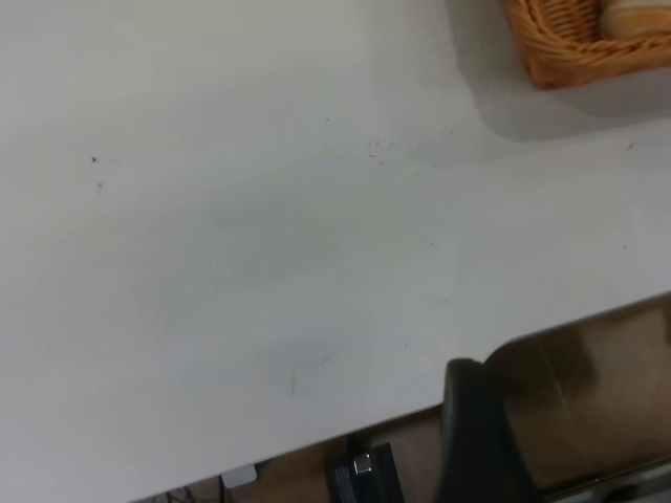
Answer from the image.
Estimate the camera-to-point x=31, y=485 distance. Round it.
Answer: approx. 35 centimetres
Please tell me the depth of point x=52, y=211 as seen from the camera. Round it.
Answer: approx. 41 centimetres
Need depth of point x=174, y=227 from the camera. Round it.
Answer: approx. 41 centimetres
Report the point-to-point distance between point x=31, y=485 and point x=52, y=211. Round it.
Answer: approx. 17 centimetres
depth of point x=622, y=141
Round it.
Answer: approx. 42 centimetres
